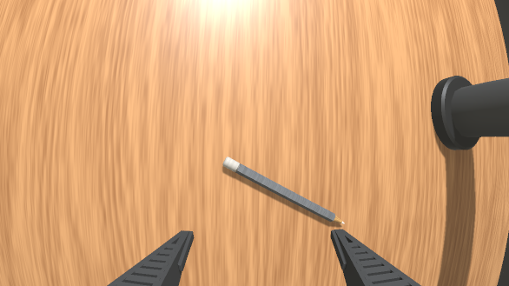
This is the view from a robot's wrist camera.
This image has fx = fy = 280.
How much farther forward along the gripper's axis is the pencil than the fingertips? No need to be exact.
4 in
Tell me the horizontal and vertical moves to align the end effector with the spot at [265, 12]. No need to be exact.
right 0 in, up 5 in
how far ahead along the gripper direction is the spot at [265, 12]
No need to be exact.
6 in
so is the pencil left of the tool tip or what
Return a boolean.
false
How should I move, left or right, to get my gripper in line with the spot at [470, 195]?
right
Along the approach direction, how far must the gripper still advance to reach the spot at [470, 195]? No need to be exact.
6 in
